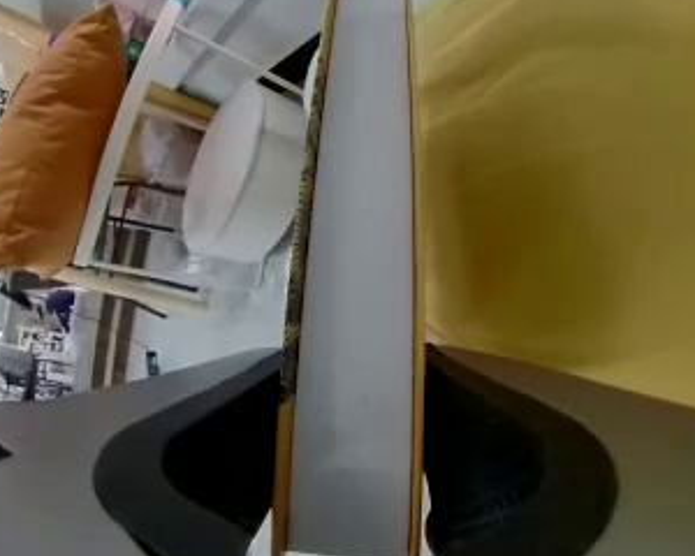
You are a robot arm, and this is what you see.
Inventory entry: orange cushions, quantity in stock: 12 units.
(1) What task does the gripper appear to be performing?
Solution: Grasping a flat, pale object.
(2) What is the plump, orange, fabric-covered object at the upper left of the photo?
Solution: It is an orange cushion.
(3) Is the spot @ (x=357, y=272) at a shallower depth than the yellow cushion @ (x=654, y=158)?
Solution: yep
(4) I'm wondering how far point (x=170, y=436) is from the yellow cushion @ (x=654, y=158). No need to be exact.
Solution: ~9 inches
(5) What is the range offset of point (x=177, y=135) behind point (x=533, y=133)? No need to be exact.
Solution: ~38 inches
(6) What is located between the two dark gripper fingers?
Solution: A flat, pale object with thin brownish edges.
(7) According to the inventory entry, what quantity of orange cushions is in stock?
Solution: 12 units.
